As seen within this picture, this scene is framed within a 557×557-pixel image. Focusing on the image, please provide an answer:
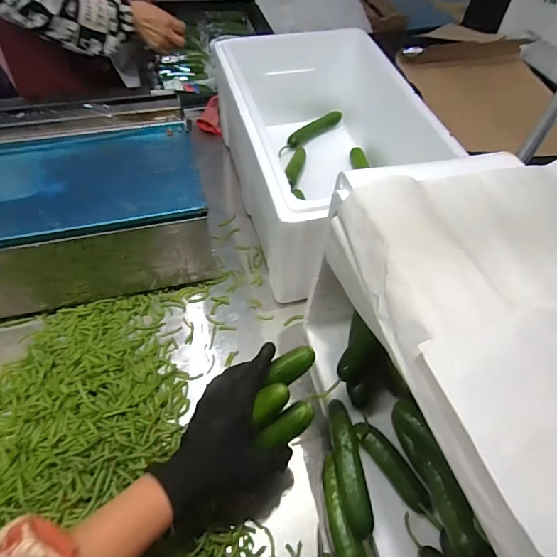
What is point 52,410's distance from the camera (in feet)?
1.625

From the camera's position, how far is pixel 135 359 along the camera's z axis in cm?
55.5

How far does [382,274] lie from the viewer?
31.0 centimetres

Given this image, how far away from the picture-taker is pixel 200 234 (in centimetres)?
67.5

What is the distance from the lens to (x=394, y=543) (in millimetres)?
416

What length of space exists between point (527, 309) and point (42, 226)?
510 millimetres

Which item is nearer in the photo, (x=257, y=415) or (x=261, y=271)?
(x=257, y=415)

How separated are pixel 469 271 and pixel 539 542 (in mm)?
171

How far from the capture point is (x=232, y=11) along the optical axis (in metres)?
1.200

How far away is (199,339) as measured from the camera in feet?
1.931

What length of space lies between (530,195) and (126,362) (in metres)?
0.517

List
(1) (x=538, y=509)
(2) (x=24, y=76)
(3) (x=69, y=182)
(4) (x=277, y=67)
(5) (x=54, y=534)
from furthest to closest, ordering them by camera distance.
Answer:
1. (2) (x=24, y=76)
2. (4) (x=277, y=67)
3. (3) (x=69, y=182)
4. (5) (x=54, y=534)
5. (1) (x=538, y=509)

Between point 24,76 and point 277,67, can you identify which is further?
point 24,76

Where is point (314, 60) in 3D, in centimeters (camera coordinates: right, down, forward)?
(7.1, -43.3, 78.5)

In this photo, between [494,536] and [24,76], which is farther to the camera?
[24,76]

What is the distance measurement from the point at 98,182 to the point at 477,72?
0.818 metres

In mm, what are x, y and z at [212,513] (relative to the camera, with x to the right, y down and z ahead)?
(-72, 256, 432)

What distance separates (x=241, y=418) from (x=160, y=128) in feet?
1.424

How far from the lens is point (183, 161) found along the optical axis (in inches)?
22.70

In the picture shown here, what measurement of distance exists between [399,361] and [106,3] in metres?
0.896

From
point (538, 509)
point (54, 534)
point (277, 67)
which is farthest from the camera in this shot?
point (277, 67)

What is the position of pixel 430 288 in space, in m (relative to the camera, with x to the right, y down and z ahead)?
(0.110, 0.007, 0.287)

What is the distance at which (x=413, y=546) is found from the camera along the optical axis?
40.9cm
